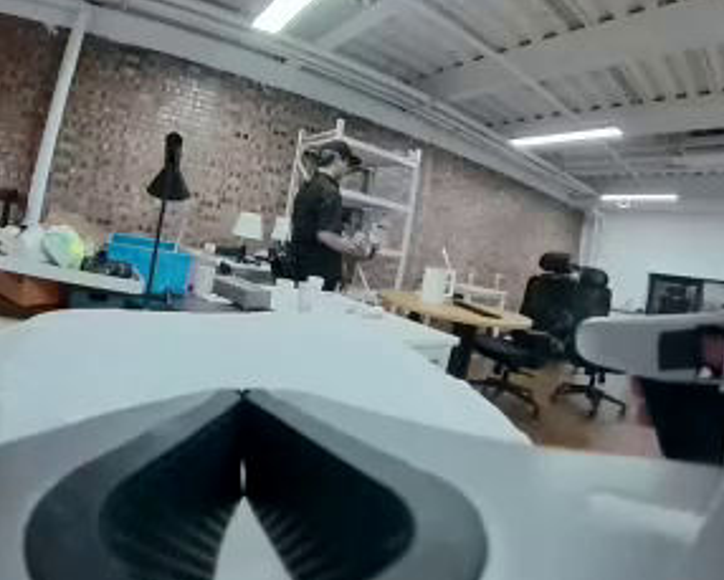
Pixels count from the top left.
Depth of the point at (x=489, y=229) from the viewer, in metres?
5.36 m.
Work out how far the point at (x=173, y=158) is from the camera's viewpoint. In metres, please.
0.87 m.
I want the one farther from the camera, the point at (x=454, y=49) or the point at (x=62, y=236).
The point at (x=454, y=49).
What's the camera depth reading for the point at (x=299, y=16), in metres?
2.74 m.
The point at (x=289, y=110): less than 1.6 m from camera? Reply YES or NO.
NO.
